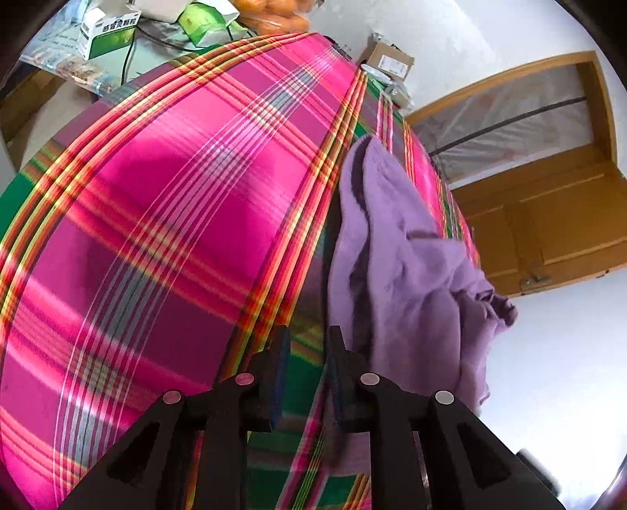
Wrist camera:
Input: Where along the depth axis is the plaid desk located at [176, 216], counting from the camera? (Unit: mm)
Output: Roughly 107 millimetres
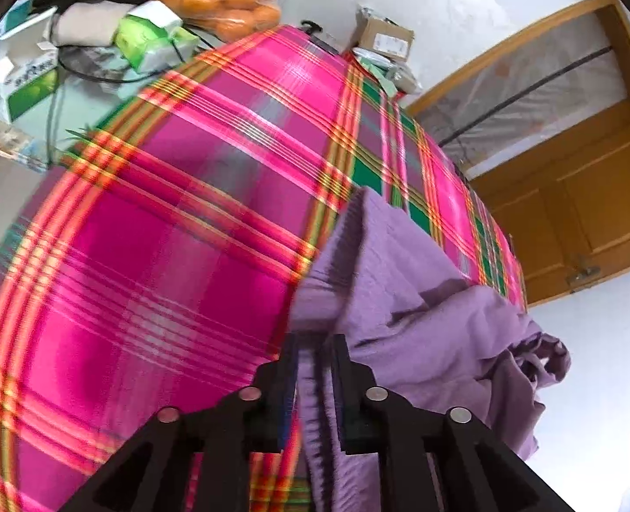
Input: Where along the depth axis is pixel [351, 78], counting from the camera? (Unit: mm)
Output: Roughly 311 millimetres
